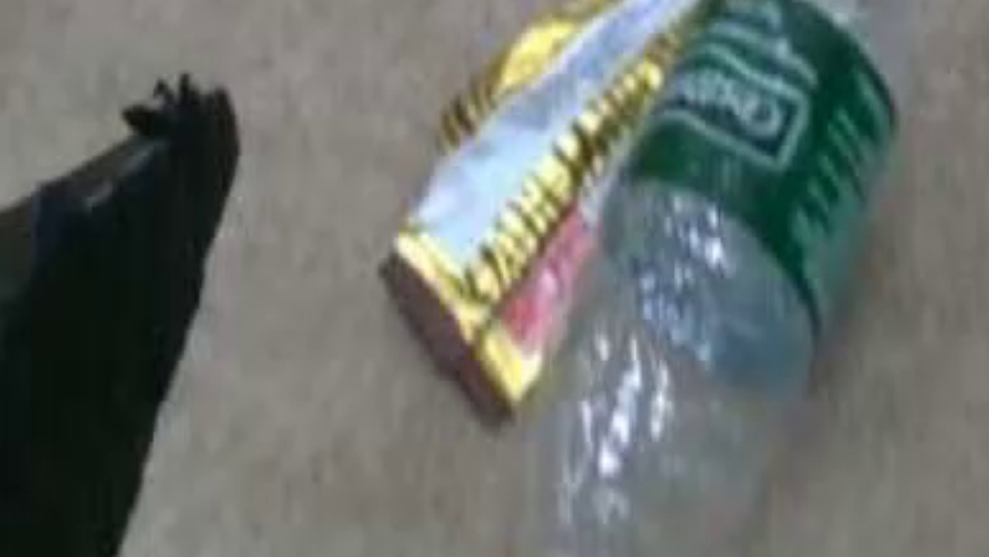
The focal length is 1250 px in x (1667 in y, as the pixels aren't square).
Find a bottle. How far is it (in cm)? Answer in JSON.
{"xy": [734, 215], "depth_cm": 28.7}
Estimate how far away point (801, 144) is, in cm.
29.8
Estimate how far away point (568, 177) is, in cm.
35.5
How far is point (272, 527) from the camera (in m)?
0.333
